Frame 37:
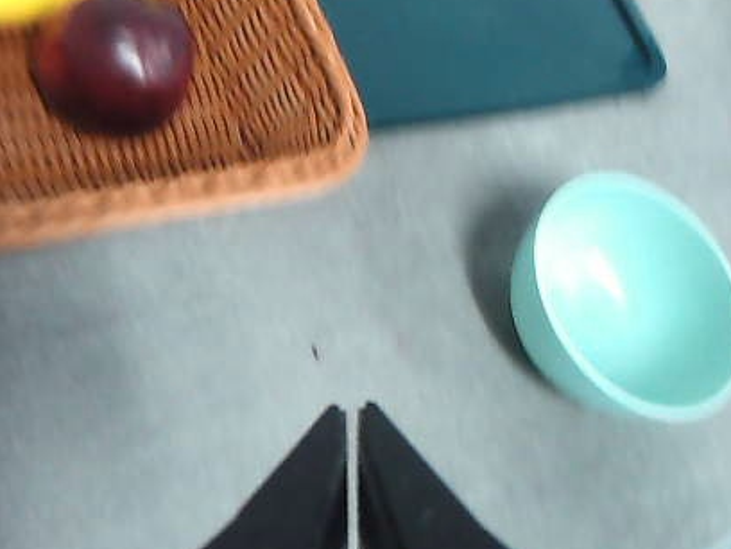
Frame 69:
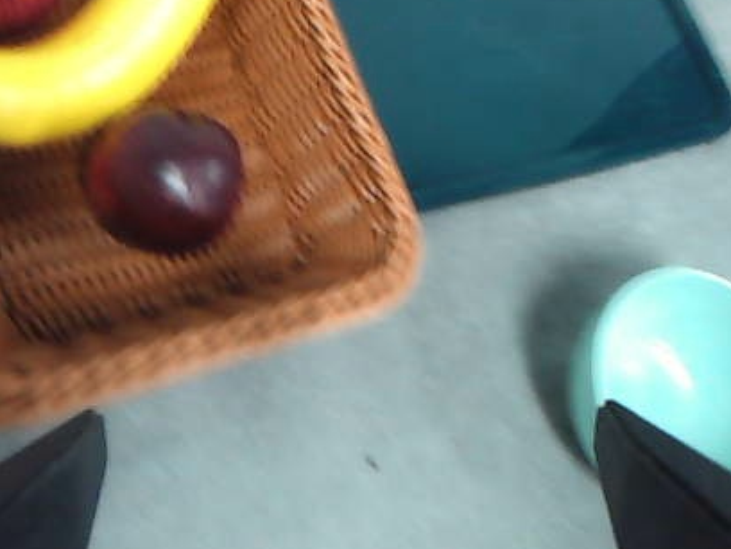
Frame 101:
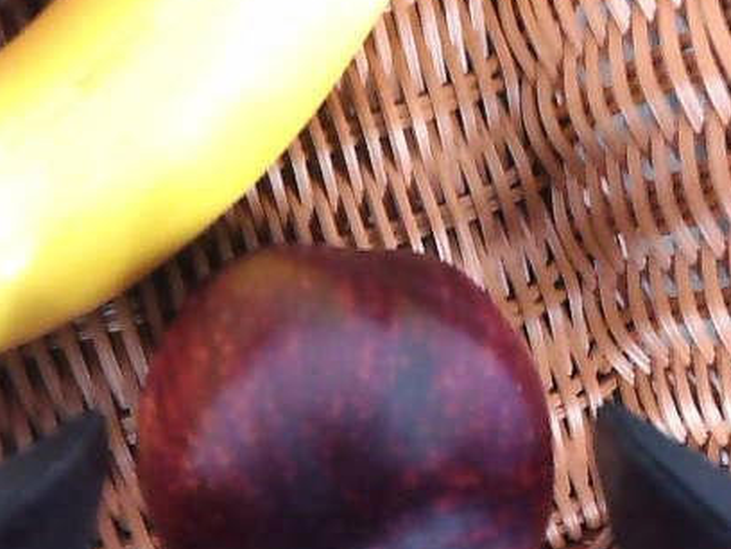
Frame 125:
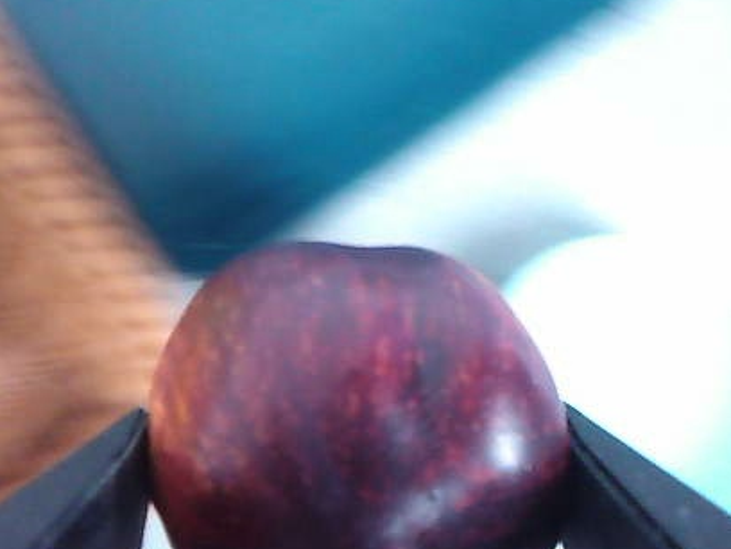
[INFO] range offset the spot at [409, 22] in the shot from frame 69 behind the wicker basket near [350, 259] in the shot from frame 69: 10.0 centimetres
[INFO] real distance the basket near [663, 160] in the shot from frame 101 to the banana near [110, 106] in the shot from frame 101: 9.4 centimetres
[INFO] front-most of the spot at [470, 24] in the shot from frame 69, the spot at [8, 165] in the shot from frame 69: The spot at [8, 165] in the shot from frame 69
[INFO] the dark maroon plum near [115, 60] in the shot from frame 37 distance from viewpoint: 30.1 centimetres
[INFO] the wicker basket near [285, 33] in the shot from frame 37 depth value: 36.3 centimetres
